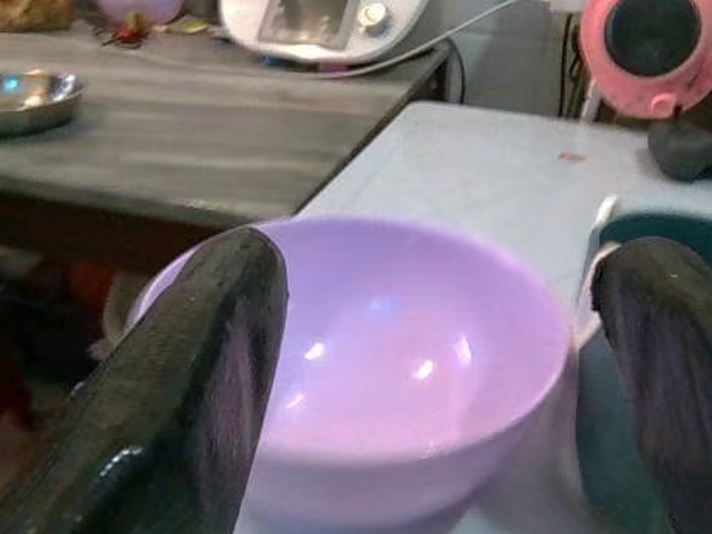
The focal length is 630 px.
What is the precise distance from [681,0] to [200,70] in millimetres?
531

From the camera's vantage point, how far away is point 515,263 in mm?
247

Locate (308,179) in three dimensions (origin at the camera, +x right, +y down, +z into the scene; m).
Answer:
(-0.035, -0.065, 0.464)

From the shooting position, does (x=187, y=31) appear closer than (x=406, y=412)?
No

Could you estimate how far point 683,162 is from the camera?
0.485m

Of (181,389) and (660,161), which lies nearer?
(181,389)

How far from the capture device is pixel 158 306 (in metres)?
0.077

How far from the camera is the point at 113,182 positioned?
44.9 cm

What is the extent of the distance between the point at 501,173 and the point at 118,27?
724mm

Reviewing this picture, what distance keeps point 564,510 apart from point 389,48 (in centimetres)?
61.7

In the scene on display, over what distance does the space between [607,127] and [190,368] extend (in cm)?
63.9

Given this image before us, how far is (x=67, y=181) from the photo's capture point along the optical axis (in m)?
0.454

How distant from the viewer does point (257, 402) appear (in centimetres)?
8.7

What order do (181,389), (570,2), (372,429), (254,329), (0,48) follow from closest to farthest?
(181,389), (254,329), (372,429), (570,2), (0,48)

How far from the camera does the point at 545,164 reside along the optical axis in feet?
1.722

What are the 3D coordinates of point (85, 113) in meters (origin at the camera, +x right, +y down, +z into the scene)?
(-0.249, -0.142, 0.582)

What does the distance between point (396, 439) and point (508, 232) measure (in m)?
0.210

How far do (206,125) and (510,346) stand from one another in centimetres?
40.7

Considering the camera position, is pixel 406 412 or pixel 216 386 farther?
pixel 406 412

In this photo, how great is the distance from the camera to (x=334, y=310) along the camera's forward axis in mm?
278

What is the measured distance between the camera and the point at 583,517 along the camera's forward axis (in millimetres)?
208

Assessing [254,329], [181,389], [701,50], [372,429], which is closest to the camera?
[181,389]

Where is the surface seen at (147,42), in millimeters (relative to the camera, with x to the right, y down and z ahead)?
(-294, -318, 880)
